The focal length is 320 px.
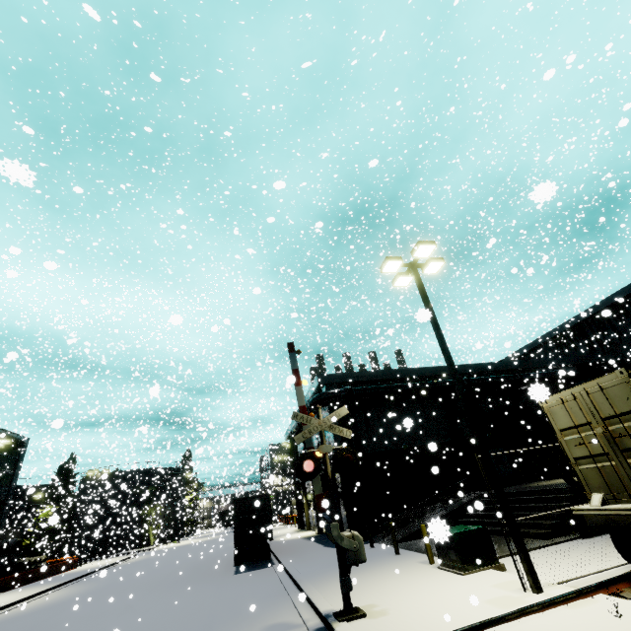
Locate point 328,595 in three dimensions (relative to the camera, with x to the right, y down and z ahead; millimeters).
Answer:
(409, 8613, 9688)

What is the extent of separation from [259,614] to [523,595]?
770cm

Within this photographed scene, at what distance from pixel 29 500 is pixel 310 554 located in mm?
63751

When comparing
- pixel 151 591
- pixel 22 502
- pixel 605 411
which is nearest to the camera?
pixel 605 411

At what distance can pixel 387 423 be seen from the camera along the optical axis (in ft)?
78.3

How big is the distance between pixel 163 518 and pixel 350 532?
63246 millimetres

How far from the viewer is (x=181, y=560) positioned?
91.9ft

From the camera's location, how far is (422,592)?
8648mm

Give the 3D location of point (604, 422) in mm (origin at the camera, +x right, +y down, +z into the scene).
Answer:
(6922, 2559, 7547)

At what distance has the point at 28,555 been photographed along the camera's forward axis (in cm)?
4756

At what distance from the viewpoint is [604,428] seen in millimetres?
7555

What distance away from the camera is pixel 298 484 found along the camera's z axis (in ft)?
124

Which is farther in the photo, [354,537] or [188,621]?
[188,621]

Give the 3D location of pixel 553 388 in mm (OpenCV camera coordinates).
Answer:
(21060, 6497, 27906)

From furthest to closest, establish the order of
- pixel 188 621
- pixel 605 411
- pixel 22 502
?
pixel 22 502 → pixel 188 621 → pixel 605 411

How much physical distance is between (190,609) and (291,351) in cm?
1055

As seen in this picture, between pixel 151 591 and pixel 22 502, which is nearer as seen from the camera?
pixel 151 591

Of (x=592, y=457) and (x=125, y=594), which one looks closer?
(x=592, y=457)

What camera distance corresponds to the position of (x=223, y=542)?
39344 millimetres

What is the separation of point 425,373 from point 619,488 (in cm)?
1840

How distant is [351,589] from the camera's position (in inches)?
309

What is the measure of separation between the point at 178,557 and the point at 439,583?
31848mm

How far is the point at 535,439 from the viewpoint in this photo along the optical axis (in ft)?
74.2
